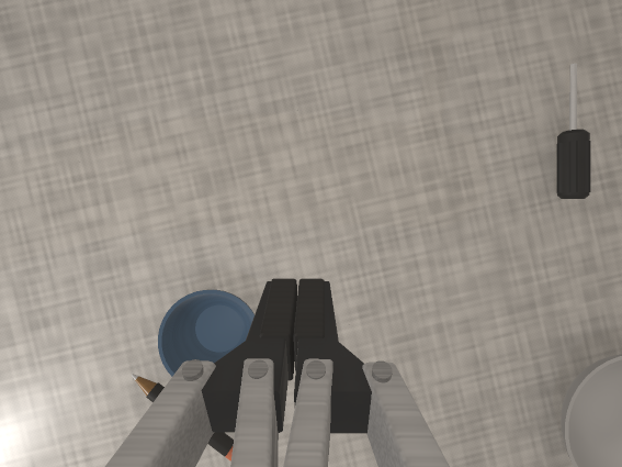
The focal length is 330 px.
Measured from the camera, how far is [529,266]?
29.0 cm

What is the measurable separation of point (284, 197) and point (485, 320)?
0.208m

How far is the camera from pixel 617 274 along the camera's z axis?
0.291m

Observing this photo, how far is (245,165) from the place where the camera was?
28.4 centimetres

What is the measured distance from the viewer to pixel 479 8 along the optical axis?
271 mm

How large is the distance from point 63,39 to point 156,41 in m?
0.079

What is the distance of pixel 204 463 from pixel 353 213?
25.2 centimetres

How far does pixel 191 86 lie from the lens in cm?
27.8

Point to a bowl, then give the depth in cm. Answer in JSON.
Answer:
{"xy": [203, 327], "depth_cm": 29.1}

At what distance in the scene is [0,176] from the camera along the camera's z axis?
285mm

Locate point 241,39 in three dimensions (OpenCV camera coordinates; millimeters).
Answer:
(-60, -169, 275)

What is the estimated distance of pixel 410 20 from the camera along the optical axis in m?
0.273

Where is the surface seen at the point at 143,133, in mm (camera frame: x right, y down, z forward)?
(-144, -87, 282)

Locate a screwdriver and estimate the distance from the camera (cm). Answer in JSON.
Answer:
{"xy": [573, 152], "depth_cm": 26.1}

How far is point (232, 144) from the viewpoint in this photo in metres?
0.282

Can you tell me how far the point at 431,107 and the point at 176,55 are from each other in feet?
0.742
